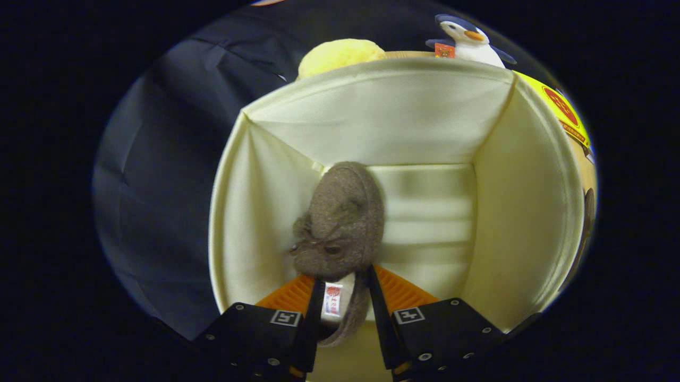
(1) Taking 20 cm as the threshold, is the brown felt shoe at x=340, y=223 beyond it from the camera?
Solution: nope
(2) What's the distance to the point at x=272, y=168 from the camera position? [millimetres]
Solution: 144
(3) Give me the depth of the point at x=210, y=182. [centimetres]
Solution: 48.2
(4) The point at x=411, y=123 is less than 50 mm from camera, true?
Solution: nope
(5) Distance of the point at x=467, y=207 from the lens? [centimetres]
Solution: 16.8
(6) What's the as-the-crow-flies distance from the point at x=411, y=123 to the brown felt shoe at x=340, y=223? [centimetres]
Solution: 10.8
